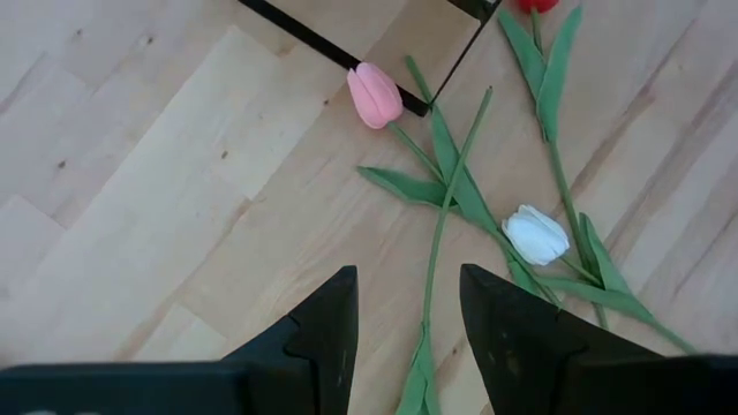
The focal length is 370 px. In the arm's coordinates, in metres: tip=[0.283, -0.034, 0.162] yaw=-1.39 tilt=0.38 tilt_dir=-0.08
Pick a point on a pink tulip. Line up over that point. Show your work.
Pink tulip: pixel (375, 95)
Spot straight below the gripper: (362, 240)
Error right in the image ≈ 0.007 m
Error up in the image ≈ 0.101 m
Image right, in the arm's axes = (cos(yaw), sin(yaw)) = (cos(-1.39), sin(-1.39)) = (0.180, -0.984)
Image up, in the arm's axes = (-sin(yaw), cos(yaw)) = (0.984, 0.180)
Move = error right × image right + error up × image up = 0.007 × (0.180, -0.984) + 0.101 × (0.984, 0.180) = (0.101, 0.011) m
Target = tip + move = (0.283, -0.034) + (0.101, 0.011) = (0.384, -0.023) m
Length of the move = √(0.101² + 0.011²) = 0.102 m
Lined up before moving (within 0.02 m)? 0.102 ≥ 0.02, so no
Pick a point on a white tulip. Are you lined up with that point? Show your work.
White tulip: pixel (536, 235)
Spot straight below the gripper: (362, 240)
Error right in the image ≈ 0.120 m
Error up in the image ≈ 0.006 m
Image right, in the arm's axes = (cos(yaw), sin(yaw)) = (cos(-1.39), sin(-1.39)) = (0.180, -0.984)
Image up, in the arm's axes = (-sin(yaw), cos(yaw)) = (0.984, 0.180)
Move = error right × image right + error up × image up = 0.120 × (0.180, -0.984) + 0.006 × (0.984, 0.180) = (0.028, -0.117) m
Target = tip + move = (0.283, -0.034) + (0.028, -0.117) = (0.311, -0.151) m
Length of the move = √(0.028² + (-0.117)²) = 0.120 m
Lined up (within 0.02 m)? 0.120 ≥ 0.02, so no
